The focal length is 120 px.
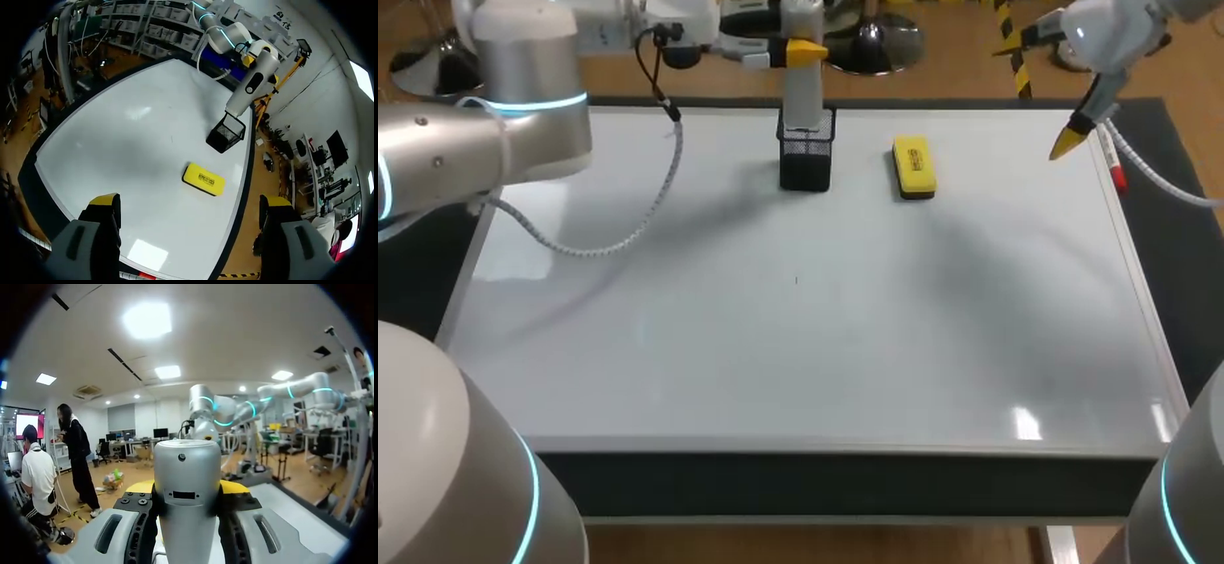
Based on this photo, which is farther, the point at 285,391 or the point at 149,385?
the point at 149,385

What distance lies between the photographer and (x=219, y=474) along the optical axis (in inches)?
3.30

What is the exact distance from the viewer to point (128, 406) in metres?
4.942

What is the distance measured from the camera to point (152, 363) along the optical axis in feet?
8.208

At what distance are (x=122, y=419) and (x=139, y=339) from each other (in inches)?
162.77

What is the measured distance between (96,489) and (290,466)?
438.7 centimetres

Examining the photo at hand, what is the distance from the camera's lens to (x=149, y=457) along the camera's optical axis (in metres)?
3.491

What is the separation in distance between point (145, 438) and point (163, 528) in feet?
16.577

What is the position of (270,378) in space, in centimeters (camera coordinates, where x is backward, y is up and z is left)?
(-342.0, 176.7, -284.3)

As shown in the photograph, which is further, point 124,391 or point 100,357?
point 124,391

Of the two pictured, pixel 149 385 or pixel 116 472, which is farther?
pixel 149 385

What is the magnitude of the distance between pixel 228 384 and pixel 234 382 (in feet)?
0.815

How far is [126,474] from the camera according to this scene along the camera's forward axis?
9.479ft

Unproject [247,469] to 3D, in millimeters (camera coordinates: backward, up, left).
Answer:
(-1934, -733, -1014)

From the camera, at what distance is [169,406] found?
494.7cm

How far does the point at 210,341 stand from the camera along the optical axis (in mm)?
1864

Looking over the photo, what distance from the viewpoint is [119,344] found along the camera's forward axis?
1497mm

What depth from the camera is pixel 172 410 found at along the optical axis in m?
4.937

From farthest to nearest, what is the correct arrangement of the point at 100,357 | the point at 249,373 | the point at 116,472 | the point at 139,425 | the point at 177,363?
the point at 139,425 → the point at 249,373 → the point at 177,363 → the point at 116,472 → the point at 100,357

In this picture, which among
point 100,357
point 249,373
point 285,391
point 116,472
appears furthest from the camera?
point 249,373

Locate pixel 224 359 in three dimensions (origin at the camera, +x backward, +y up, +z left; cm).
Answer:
(-254.4, 164.0, -81.2)

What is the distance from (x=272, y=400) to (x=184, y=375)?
3.164 m

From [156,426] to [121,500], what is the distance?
5004mm
